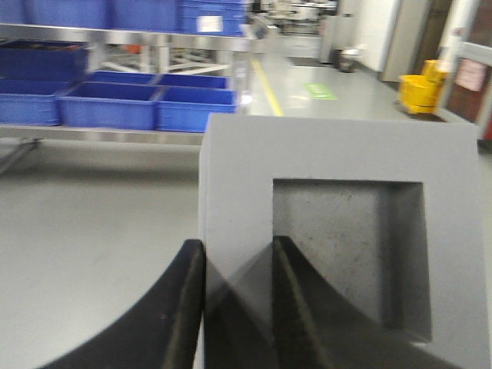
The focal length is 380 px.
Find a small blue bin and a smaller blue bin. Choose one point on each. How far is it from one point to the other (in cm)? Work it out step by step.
Small blue bin: at (185, 108), depth ≈ 198.7 cm
Smaller blue bin: at (108, 105), depth ≈ 194.1 cm
Gap in the image plane ≈ 38.4 cm
Depth gap = 198.7 − 194.1 = 4.6 cm
Distance = √(gap in the image plane² + depth gap²) = √(38.4² + 4.6²) = 38.7 cm
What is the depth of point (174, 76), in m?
2.488
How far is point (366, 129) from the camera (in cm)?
12.2
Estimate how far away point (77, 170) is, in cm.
238.8
